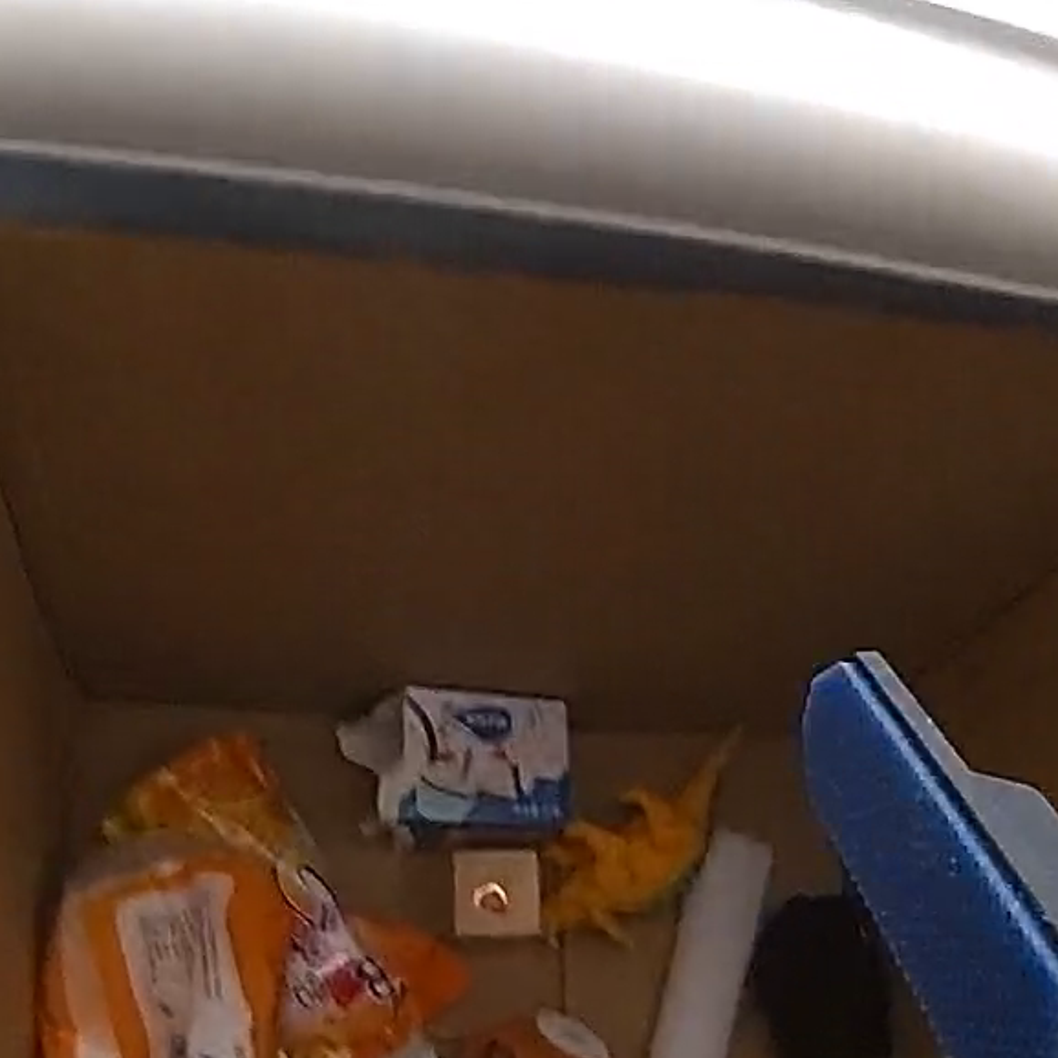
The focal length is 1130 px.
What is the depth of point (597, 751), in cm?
46.6
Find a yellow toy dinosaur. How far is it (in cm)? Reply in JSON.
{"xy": [643, 852], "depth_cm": 42.3}
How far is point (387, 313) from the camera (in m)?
0.240
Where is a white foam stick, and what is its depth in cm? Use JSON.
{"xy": [714, 963], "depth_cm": 41.3}
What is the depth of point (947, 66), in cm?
22.2
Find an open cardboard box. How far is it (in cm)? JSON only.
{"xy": [555, 462], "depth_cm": 28.8}
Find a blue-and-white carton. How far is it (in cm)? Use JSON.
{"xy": [476, 756], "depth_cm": 42.6}
